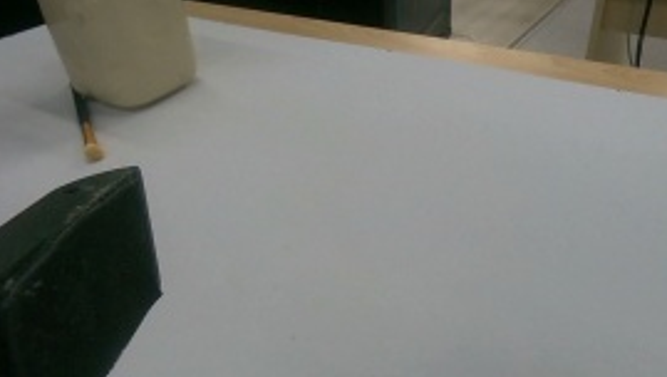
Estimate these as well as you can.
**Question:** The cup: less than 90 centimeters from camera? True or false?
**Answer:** True.

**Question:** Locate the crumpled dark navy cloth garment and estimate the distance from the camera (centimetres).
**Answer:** No crumpled dark navy cloth garment in view, so I can't say.

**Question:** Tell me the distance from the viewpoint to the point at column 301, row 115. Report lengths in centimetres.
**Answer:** 40.5 centimeters from the camera.

